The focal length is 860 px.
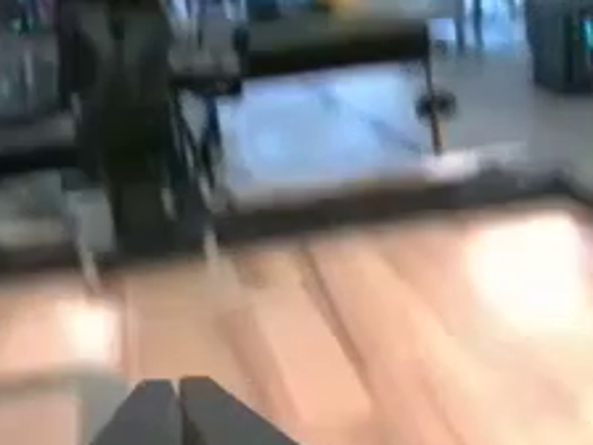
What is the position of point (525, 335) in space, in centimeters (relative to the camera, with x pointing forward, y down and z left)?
(57.0, 7.1, -13.6)

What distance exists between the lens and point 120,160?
732 mm

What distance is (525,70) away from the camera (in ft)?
18.973

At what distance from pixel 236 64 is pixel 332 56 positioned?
490 mm

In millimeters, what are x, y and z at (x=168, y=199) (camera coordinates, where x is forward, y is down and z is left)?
(753, -20, 115)

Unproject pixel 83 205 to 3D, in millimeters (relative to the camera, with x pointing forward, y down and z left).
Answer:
(799, -17, 204)

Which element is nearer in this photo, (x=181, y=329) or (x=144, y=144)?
(x=181, y=329)

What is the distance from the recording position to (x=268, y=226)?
0.790 meters

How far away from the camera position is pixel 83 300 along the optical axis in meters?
0.680

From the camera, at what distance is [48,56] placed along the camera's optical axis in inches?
22.13

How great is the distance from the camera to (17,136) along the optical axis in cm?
108.1

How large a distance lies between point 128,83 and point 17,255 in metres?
0.273

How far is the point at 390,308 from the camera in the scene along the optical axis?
62.0cm

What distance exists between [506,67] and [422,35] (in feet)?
16.094

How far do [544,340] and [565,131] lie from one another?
4525mm

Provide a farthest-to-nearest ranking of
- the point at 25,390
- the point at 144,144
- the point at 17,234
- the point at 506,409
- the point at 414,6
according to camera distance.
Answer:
the point at 414,6 → the point at 17,234 → the point at 144,144 → the point at 25,390 → the point at 506,409

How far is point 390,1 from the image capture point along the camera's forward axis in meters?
1.165

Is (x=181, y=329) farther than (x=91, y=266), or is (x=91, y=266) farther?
(x=91, y=266)

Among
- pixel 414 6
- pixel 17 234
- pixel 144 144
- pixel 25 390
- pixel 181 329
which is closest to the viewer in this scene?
pixel 25 390

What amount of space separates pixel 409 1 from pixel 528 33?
471.6 centimetres

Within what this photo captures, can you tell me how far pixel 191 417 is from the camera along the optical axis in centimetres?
9.0

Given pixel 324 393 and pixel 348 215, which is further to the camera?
pixel 348 215

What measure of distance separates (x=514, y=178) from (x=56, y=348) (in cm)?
45.3
